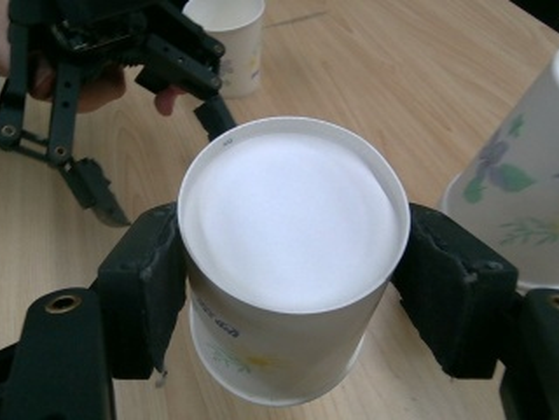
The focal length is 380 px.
Q: Give me the direct distance from the cup seen at (296, 235) to the surface at (318, 177).
A: 0.7 inches
Q: Distance from the surface at (353, 168) to the surface at (63, 56)?
A: 6.4 inches
Q: Which is farther out, the surface at (212, 240) or the surface at (465, 44)?
A: the surface at (465, 44)
Q: distance from camera to the cup seen at (296, 235)?
A: 3.4 inches
Q: Tell me which of the surface at (63, 56) and the surface at (318, 177) is more distant from the lens.
A: the surface at (63, 56)
Q: The surface at (42, 93) is how far from the camera?
A: 7.5 inches
Q: What distance is the surface at (353, 168) from the camera at?
A: 3.8 inches
Q: Report the point-to-point distance between the surface at (212, 240) and the surface at (42, 93).
A: 6.5 inches
